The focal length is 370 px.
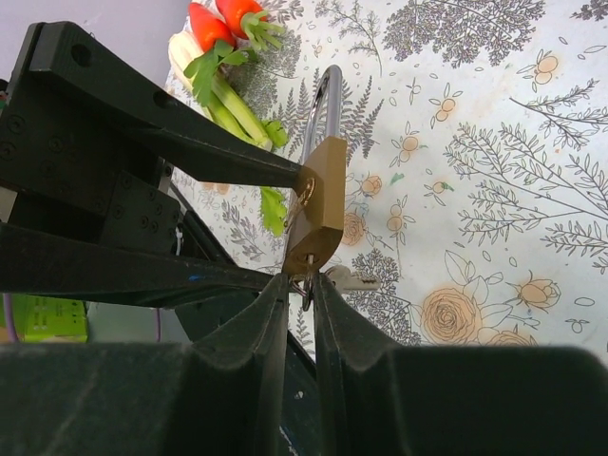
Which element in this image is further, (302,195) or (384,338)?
(302,195)

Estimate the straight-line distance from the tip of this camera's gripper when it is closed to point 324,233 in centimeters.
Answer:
2.2

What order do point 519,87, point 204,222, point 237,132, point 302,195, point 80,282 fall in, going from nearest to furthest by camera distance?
point 80,282
point 302,195
point 519,87
point 237,132
point 204,222

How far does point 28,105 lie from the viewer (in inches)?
5.16

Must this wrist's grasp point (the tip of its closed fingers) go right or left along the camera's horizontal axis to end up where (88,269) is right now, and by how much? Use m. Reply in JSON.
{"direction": "left", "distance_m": 0.078}

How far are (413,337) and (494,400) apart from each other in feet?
0.80

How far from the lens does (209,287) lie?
0.592 feet

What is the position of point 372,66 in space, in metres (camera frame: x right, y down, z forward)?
(0.058, -0.140, 0.313)

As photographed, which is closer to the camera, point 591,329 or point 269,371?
point 269,371

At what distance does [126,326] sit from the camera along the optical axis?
649mm

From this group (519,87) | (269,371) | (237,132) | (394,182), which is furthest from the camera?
(237,132)

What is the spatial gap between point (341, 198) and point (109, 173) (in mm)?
104

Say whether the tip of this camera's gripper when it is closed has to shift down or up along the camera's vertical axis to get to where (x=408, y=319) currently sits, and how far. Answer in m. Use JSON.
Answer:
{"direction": "down", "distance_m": 0.043}

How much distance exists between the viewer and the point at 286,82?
15.61 inches

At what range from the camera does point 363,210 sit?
304mm

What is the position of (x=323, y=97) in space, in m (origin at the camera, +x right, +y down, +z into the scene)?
(0.011, -0.081, 0.224)

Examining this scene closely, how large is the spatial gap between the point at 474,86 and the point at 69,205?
246mm

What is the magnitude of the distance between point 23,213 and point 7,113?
0.04m

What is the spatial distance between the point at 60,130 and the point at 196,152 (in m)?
0.05

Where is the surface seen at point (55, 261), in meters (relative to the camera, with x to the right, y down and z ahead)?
(-0.086, 0.010, 0.128)

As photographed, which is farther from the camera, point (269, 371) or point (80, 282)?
point (80, 282)

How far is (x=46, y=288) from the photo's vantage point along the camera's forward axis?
0.413 ft

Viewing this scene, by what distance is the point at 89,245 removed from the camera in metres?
0.14

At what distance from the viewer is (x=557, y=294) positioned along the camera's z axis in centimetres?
20.2

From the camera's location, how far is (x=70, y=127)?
0.15 m

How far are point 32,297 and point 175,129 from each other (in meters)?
0.85

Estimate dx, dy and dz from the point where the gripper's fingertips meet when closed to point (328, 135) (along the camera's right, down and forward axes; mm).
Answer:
(12, -61, 14)
